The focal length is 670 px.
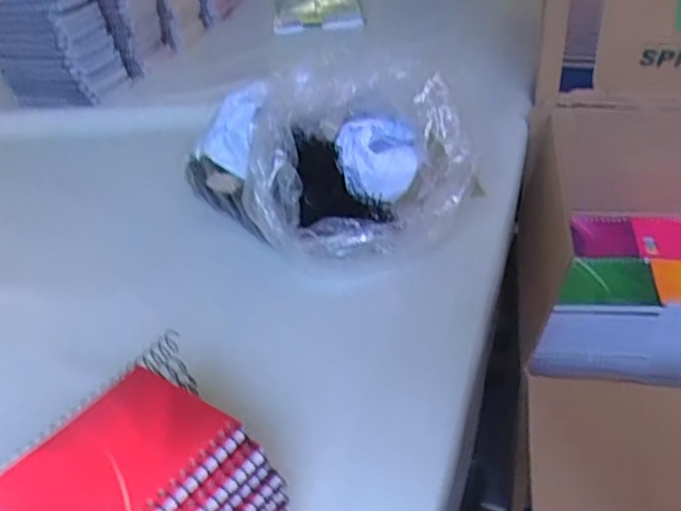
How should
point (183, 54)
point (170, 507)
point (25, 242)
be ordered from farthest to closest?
point (183, 54), point (25, 242), point (170, 507)

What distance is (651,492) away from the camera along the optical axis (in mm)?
530

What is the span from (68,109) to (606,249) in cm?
73.1

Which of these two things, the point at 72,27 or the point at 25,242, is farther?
the point at 72,27

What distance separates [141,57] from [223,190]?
49.1 cm

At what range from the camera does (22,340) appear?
0.520m

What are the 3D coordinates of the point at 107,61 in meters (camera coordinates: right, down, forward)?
(-0.322, -0.268, 0.922)

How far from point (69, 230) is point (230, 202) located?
0.527 ft

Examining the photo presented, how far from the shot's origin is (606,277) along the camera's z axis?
72.9cm

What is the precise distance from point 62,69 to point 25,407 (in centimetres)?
54.4

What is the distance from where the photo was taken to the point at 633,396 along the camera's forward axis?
58.4 centimetres

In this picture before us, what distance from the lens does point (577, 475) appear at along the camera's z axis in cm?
54.1

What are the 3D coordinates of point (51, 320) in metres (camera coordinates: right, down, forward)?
(-0.231, 0.052, 0.534)

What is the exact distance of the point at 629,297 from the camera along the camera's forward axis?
27.81 inches

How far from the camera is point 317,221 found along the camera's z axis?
1.760 ft

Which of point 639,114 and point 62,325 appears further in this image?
point 639,114

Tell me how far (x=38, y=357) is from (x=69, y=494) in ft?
0.768

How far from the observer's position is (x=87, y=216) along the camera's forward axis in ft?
2.126

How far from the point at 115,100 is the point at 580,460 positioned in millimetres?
733

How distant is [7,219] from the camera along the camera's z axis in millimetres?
656

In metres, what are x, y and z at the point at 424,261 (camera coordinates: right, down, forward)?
(0.064, 0.005, 0.514)

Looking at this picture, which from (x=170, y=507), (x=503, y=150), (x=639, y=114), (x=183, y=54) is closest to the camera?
(x=170, y=507)

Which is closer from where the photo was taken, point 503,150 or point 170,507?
point 170,507
